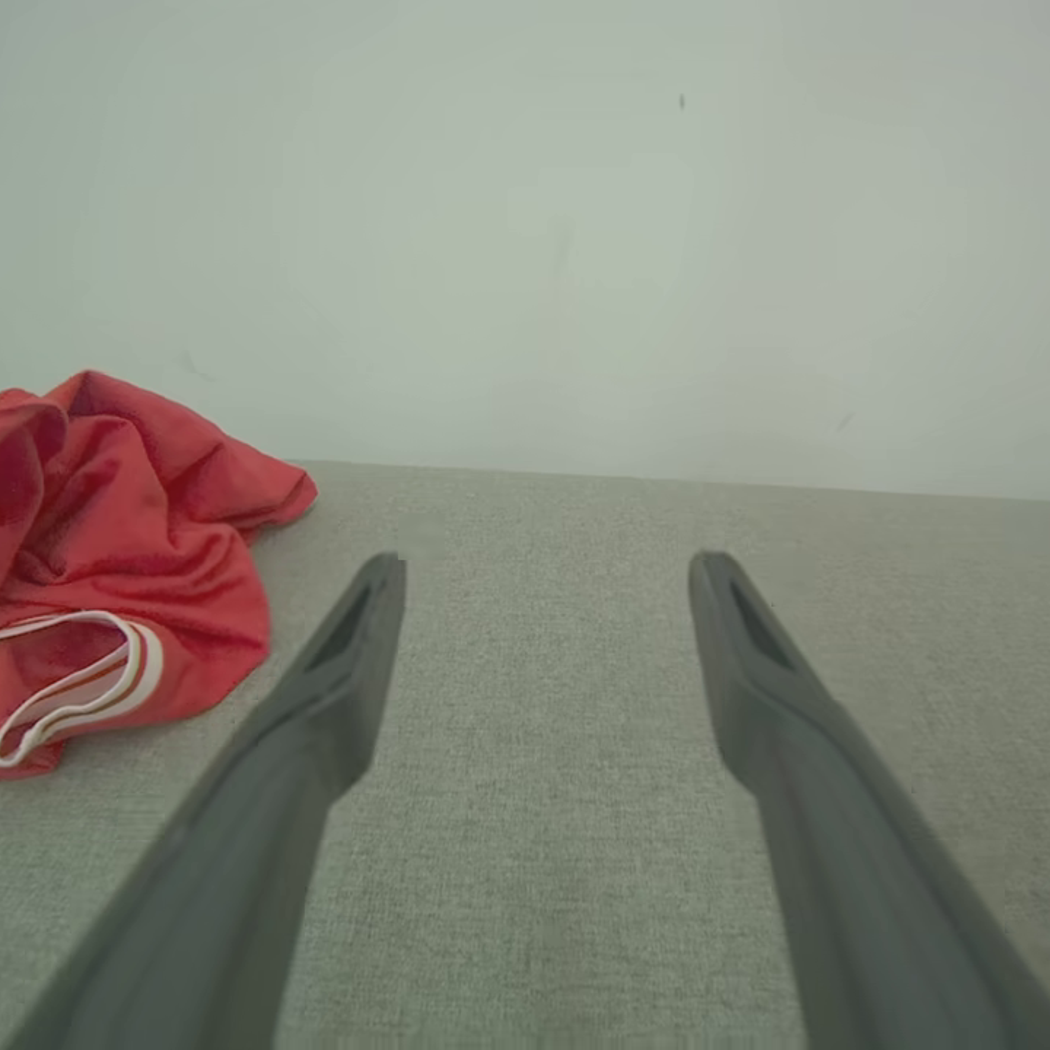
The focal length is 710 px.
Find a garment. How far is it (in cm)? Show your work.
Pixel: (9, 556)
Edge pixels: (21, 391), (68, 736)
Span in the image = √((68 - 21)² + (736 - 391)²) = 348 px
Physical span ≈ 11.0 cm
Depth = focal length · physical span / span in the image = 710 · 11.0 / 348 = 22.4 cm
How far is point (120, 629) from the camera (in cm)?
23.7
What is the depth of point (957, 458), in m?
0.628
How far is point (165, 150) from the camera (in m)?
0.536
